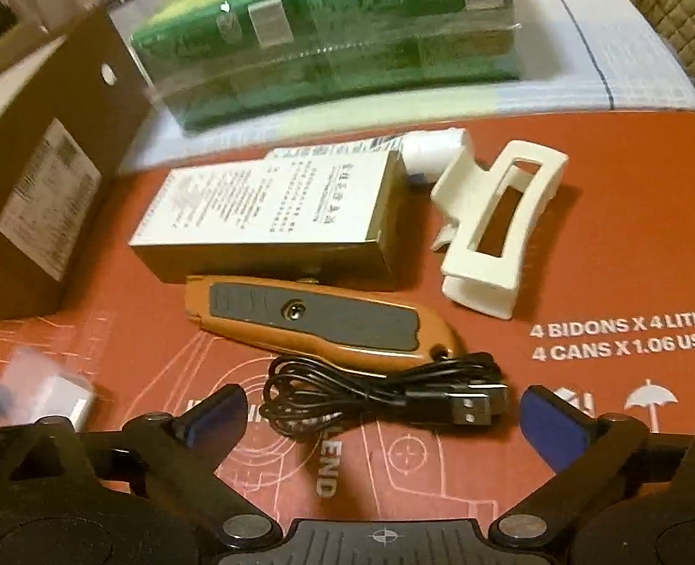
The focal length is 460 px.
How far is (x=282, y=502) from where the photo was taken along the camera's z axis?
174mm

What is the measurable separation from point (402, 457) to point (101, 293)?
219 millimetres

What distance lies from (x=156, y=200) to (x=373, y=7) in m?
0.172

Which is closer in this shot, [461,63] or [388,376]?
[388,376]

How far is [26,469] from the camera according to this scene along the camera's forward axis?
0.066m

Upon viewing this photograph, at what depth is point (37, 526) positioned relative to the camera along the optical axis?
0.162 ft

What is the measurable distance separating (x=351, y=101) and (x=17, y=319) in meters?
0.296

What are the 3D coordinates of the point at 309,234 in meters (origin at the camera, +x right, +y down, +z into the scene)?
(-0.017, -0.021, 0.204)

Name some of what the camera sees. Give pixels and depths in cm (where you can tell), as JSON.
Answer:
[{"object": "small white tube", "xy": [433, 152], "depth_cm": 22.8}, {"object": "white-topped box", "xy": [273, 221], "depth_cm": 21.5}, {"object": "orange utility knife", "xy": [323, 325], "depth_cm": 19.5}, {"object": "coiled black USB cable", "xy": [386, 391]}]

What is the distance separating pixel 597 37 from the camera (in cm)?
29.4

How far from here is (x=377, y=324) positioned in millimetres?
188

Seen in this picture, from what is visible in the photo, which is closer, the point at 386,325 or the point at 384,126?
the point at 386,325

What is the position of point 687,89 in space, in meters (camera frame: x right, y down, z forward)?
(0.229, -0.133, 0.240)

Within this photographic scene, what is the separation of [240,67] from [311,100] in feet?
0.185

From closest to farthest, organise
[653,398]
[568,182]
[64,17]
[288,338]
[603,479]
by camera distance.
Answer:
[603,479]
[653,398]
[288,338]
[568,182]
[64,17]

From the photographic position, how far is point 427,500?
15.9cm

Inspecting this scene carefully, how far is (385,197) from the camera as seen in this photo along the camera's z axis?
0.206 m

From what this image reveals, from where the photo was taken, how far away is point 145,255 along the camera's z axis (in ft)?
0.802
